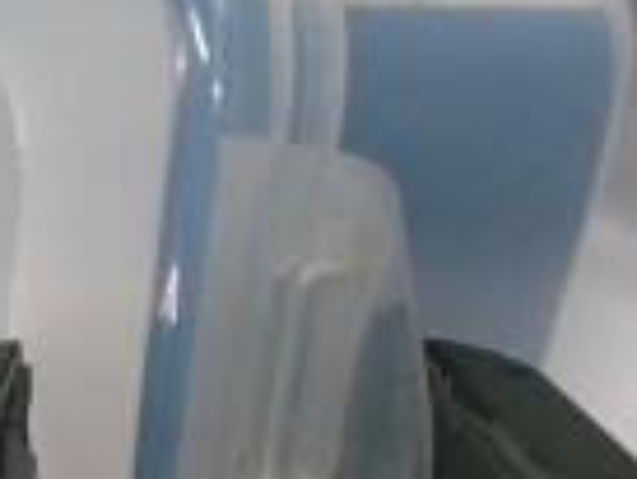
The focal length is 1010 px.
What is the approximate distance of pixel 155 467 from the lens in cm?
7.9

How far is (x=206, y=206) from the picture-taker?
0.07 metres

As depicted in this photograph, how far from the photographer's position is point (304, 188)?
80 millimetres

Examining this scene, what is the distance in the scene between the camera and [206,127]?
0.07 m

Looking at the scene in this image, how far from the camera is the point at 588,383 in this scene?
0.17m

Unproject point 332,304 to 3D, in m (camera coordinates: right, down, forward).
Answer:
(0.001, 0.005, 0.084)

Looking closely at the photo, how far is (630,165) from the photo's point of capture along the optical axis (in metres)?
0.18

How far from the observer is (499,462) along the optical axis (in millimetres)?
85

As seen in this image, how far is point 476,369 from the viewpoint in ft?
0.32

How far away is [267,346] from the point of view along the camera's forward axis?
0.08 m

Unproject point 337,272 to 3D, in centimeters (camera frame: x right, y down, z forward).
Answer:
(0.1, 0.3, 8.4)

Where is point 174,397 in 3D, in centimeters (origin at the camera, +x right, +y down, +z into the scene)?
(-1.1, 1.2, 7.8)
